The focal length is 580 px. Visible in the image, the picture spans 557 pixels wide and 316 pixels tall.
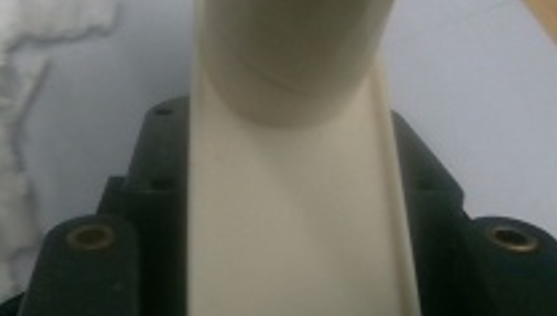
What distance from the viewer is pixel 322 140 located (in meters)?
0.088

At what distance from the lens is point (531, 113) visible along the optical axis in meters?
0.248

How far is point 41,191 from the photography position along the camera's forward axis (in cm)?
13.5

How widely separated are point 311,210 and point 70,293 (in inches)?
1.33

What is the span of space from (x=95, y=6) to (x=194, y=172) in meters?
0.102

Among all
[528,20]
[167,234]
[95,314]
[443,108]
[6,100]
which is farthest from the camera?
[528,20]

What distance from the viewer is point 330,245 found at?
7.8cm

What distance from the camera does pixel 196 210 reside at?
0.079 meters

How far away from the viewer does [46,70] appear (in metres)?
0.148

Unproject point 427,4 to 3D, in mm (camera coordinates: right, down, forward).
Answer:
(61, -64, 246)

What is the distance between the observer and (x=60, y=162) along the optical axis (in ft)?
0.461

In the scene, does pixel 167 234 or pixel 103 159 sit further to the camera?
pixel 103 159

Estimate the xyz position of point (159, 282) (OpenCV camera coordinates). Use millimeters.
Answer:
(-16, 17, 78)

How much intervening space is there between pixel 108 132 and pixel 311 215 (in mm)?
87

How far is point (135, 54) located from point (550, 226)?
0.162m

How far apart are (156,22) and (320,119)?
10.0cm

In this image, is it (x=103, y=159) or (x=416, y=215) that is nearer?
(x=416, y=215)

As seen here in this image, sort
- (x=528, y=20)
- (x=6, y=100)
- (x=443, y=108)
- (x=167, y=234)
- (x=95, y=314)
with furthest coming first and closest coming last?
(x=528, y=20)
(x=443, y=108)
(x=6, y=100)
(x=167, y=234)
(x=95, y=314)

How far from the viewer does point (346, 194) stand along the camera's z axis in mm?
83

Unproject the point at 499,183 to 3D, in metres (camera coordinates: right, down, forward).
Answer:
(0.079, 0.009, 0.220)

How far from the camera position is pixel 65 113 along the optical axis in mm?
146

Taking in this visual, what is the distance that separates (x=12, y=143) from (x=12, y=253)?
0.089 ft

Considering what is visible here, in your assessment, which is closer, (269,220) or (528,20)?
(269,220)
